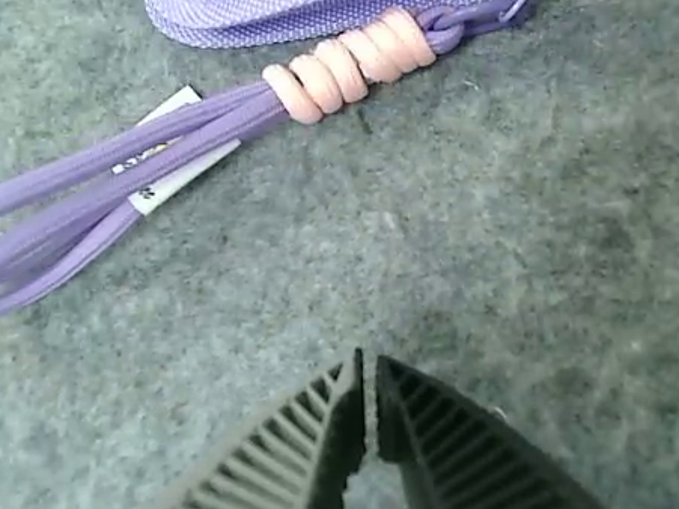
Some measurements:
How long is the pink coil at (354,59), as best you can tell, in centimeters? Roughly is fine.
Somewhere around 4 centimeters.

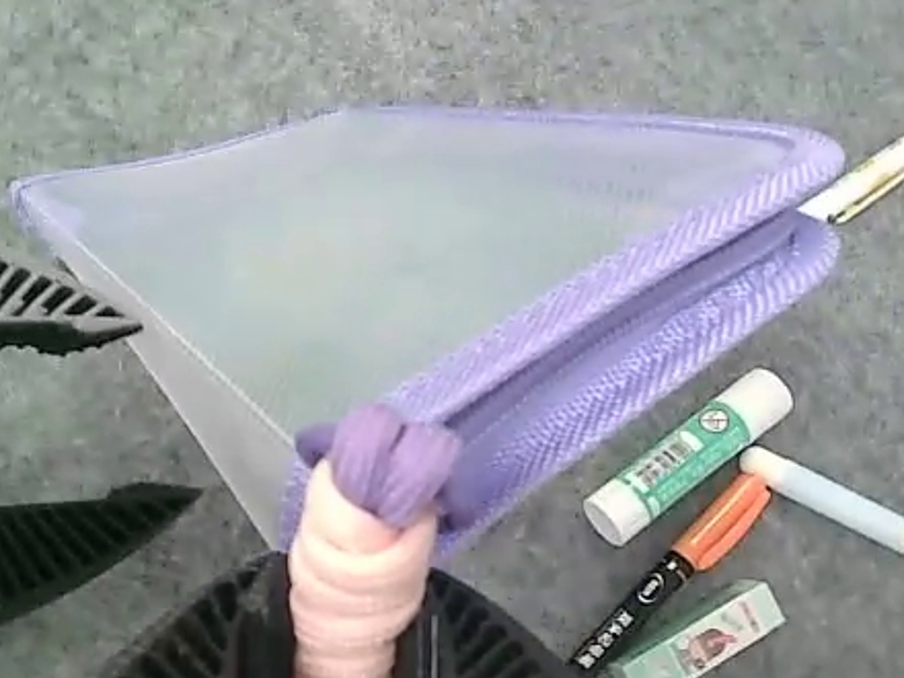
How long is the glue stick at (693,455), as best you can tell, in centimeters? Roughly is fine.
Somewhere around 9 centimeters.

